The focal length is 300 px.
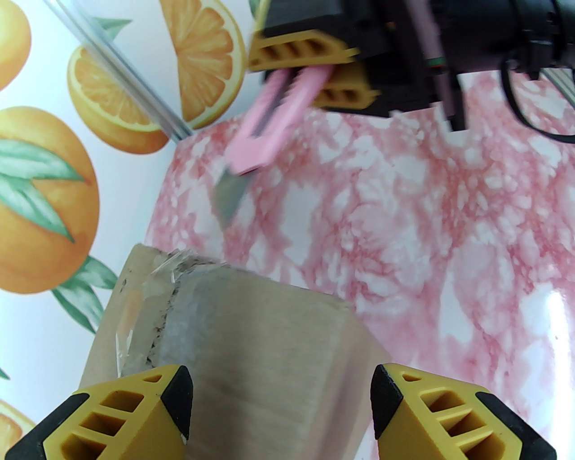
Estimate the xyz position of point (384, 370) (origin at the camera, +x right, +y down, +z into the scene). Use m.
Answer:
(0.033, 0.043, 0.083)

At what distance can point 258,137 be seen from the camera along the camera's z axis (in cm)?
12.2

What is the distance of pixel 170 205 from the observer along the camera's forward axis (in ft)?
1.567

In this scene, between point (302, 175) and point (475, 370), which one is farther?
point (302, 175)

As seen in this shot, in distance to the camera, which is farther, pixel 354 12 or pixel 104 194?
pixel 104 194

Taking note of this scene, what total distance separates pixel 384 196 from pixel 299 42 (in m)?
0.228

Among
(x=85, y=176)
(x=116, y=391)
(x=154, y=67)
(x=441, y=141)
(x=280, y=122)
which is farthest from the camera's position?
(x=154, y=67)

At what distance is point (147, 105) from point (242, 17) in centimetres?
26.3

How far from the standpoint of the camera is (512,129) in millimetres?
260

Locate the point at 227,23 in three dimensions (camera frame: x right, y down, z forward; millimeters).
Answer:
(-88, -352, 414)

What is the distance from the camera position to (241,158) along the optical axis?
0.124 m

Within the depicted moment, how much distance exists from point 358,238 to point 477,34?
0.767 ft

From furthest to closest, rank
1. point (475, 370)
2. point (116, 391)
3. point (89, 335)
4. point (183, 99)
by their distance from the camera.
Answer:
point (183, 99), point (89, 335), point (475, 370), point (116, 391)

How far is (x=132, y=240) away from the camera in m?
0.467

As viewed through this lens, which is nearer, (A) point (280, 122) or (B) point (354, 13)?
(B) point (354, 13)

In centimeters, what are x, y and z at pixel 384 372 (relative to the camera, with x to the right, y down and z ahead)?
(3.2, 4.3, 8.2)

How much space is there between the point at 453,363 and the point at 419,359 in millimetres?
30

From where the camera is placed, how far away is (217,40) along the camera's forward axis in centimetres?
44.2

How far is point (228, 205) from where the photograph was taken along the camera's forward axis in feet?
0.424

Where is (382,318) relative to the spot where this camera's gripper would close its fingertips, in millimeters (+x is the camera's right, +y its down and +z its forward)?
(93, 29, 151)

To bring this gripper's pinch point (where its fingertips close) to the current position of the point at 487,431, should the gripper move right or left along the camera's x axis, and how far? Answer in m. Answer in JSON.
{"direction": "right", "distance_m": 0.053}

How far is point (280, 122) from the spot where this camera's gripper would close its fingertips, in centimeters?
9.4

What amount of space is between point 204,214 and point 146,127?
0.895 feet

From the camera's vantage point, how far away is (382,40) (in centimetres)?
8.8

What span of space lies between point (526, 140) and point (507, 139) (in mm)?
28

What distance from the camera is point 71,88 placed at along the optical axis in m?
0.367

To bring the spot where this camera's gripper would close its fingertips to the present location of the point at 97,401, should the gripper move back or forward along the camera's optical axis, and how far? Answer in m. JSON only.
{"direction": "back", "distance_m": 0.034}
